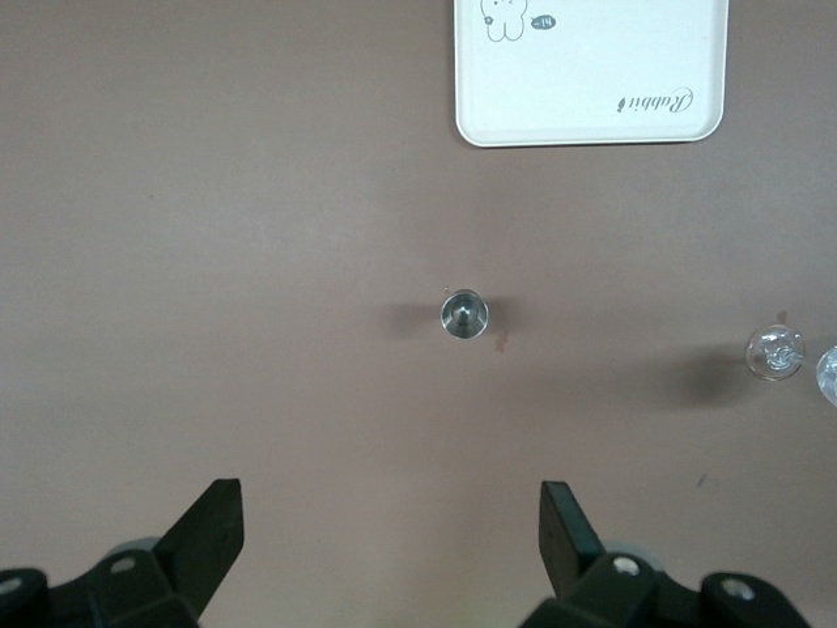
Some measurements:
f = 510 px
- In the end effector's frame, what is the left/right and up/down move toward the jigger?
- Shift 53 mm right and 35 mm up.
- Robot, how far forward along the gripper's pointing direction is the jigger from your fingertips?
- Approximately 357 mm.
